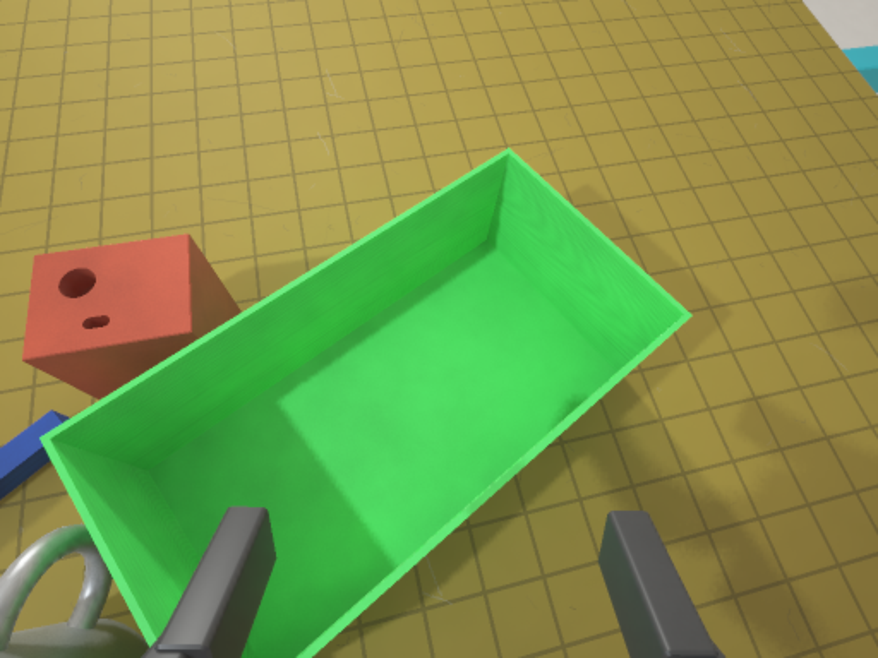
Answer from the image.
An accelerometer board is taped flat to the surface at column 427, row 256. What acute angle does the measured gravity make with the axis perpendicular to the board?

90°.

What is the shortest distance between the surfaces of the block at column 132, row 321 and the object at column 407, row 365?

0.4cm.

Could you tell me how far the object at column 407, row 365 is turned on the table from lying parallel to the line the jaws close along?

40°.

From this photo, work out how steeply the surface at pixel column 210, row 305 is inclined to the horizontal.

90°.

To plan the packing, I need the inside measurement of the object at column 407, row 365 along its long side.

22.0cm.

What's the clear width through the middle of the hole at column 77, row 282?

1.4cm.

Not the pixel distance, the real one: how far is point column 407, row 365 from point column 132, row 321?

13.0cm.

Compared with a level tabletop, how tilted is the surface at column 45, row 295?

0°.

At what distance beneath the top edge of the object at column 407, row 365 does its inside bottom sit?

7.3cm.

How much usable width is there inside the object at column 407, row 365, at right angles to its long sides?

11.0cm.

